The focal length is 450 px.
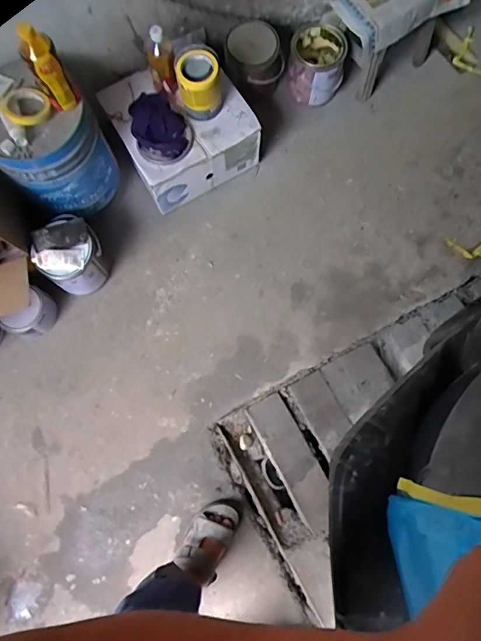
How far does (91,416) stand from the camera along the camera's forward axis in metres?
1.150

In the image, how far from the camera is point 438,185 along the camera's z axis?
1.311 metres

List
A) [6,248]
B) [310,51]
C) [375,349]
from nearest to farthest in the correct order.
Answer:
[6,248] < [375,349] < [310,51]

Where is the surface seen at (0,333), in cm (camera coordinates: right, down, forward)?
(-56.9, 3.0, 105.9)

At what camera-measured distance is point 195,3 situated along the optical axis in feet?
3.793

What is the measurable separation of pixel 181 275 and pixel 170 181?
0.247 m

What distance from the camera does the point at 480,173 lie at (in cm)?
132.8

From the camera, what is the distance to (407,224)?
128.8 cm

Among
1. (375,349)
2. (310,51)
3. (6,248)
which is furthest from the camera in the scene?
(310,51)

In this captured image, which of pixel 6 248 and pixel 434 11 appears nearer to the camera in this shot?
pixel 6 248

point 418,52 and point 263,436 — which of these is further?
point 418,52

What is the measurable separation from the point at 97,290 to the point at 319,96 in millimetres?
873

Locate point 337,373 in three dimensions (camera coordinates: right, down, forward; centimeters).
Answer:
(25.9, 14.1, 119.8)

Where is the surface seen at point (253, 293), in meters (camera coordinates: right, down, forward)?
(0.036, -0.074, 1.222)

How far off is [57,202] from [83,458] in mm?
656

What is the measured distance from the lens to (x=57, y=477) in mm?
1175

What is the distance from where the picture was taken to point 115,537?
107.5cm

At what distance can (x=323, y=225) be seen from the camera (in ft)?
4.238

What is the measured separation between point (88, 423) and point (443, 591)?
1.046 metres

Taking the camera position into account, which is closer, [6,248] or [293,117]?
[6,248]

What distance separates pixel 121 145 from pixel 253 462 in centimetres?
89.4

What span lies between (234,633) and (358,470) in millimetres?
400

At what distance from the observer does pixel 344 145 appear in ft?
4.437
